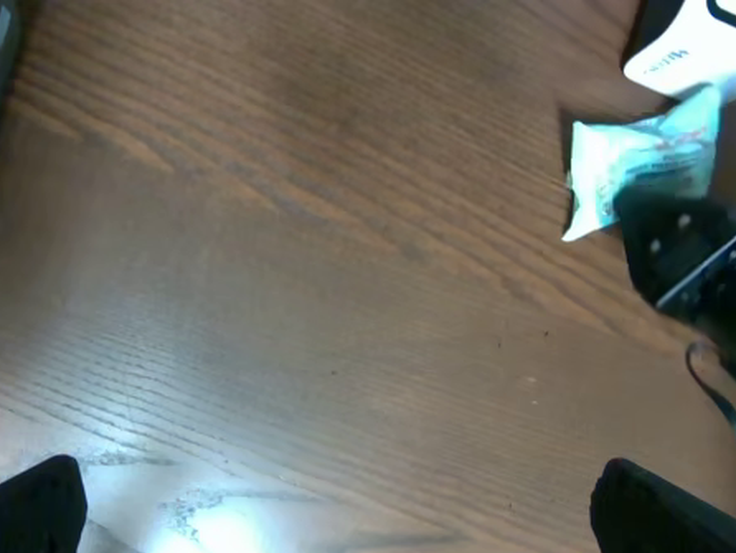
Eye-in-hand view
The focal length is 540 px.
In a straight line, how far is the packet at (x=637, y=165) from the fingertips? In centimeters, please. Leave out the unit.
39
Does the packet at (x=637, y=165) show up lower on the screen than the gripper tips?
no
